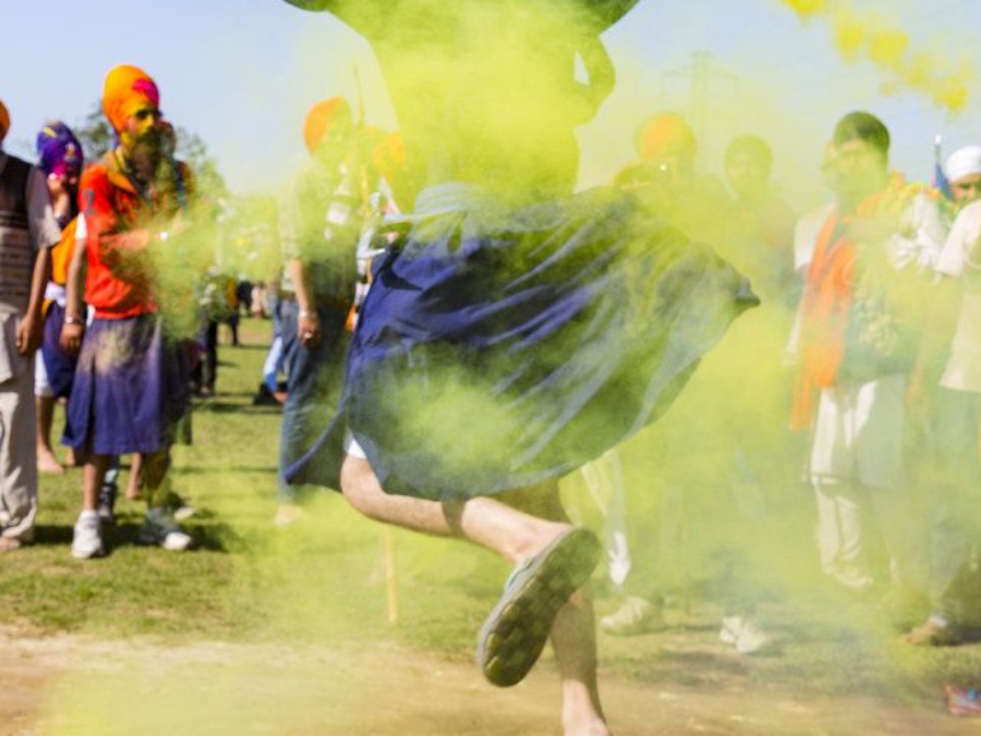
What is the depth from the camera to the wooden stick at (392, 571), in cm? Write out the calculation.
Edge pixels: (388, 528), (393, 626)
Real size across the view ≈ 38.6 cm
Size in pixels = √((393 − 388)² + (626 − 528)²) = 98 px
Focal length ≈ 1650 px
Depth = focal length × real size / size in pixels = 1650 × 38.6 / 98 = 649.9 cm
